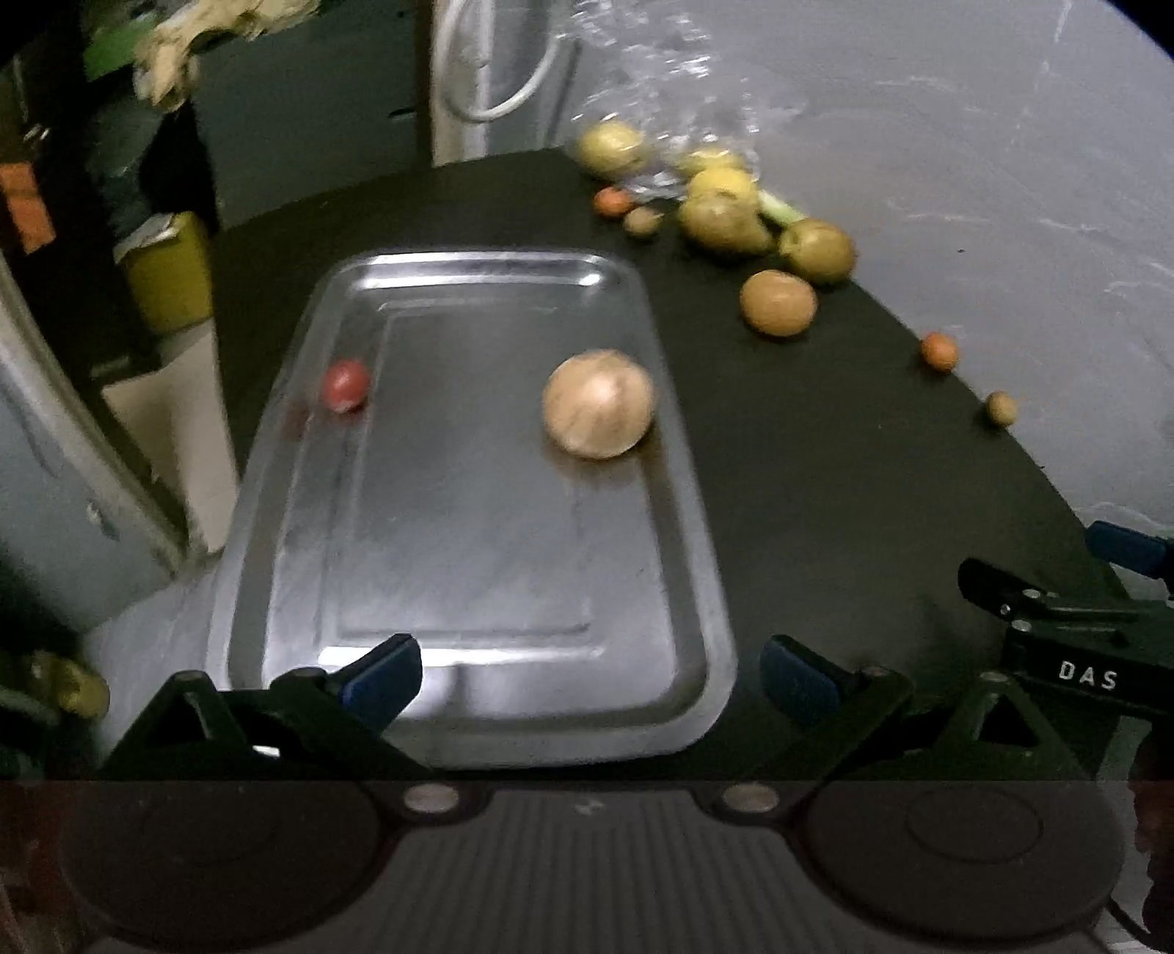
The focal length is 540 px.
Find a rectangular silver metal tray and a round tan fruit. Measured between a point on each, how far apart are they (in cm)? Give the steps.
Rectangular silver metal tray: at (469, 704), depth ≈ 19.4 cm
Round tan fruit: at (599, 404), depth ≈ 23.3 cm
Difference in the image plane ≈ 13.0 cm
Depth difference = 23.3 − 19.4 = 3.9 cm
Distance = √(difference in the image plane² + depth difference²) = √(13.0² + 3.9²) = 13.6 cm
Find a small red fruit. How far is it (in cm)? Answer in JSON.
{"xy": [346, 384], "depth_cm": 24.6}
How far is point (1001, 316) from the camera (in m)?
0.306
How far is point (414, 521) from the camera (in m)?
0.234
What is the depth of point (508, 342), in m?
0.300
